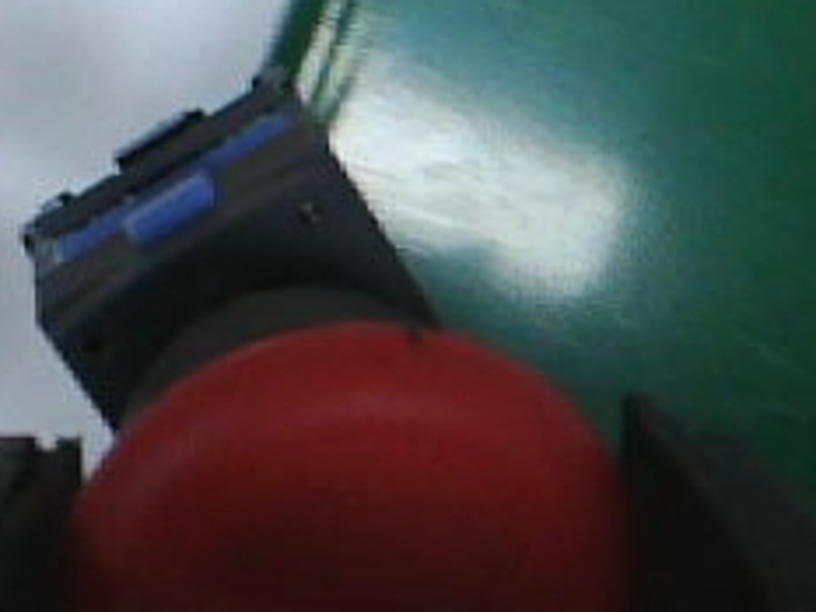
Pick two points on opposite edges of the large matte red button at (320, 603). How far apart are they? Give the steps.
Actual size ≈ 3.8 cm
Edges: (68, 603), (628, 603)
Size in the image = 628 − 68 = 560 px
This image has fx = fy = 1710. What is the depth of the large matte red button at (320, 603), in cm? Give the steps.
Distance from the camera = focal length × actual size / size in the image = 1710 × 3.8 / 560 = 11.6 cm
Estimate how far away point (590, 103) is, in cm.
25.3
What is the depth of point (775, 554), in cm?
10.0
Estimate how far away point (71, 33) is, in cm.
31.4
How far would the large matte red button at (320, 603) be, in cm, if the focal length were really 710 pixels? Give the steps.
Distance from the camera = focal length × actual size / size in the image = 710 × 3.8 / 560 = 4.8 cm
